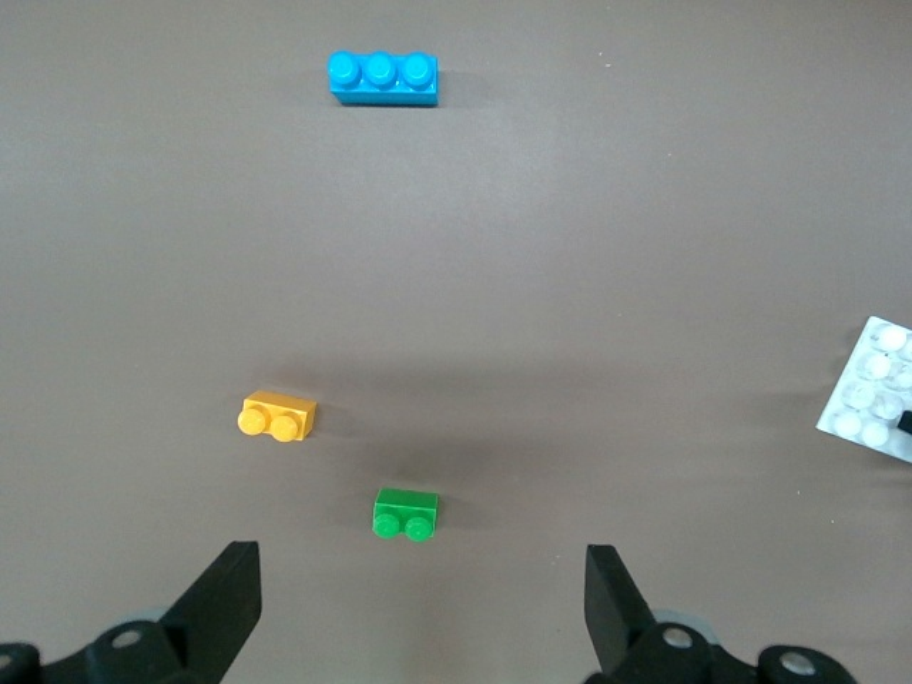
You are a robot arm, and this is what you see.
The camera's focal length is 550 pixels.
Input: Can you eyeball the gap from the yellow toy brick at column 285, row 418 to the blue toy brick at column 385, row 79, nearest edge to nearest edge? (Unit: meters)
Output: 0.286 meters
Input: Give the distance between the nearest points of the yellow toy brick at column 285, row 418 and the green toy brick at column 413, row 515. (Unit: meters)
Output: 0.095 meters
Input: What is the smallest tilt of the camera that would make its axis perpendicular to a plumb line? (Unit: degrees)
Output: 80°
